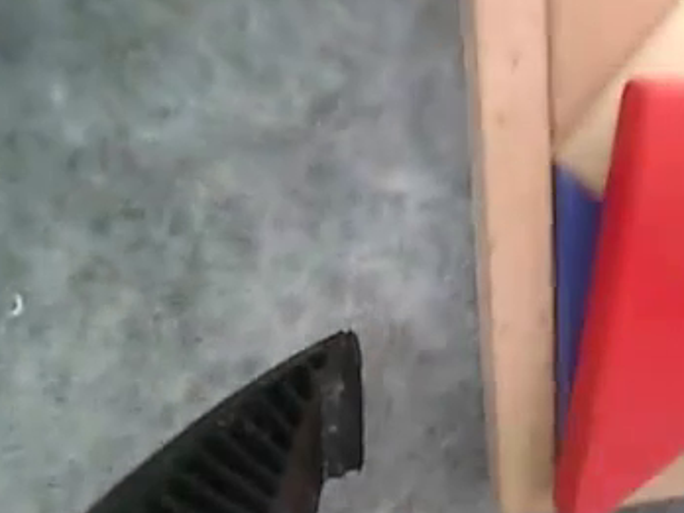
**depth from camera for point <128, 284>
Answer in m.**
0.13 m

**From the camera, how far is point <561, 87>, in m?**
0.12 m

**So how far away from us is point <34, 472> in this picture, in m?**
0.14 m

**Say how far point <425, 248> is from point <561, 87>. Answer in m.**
0.03 m

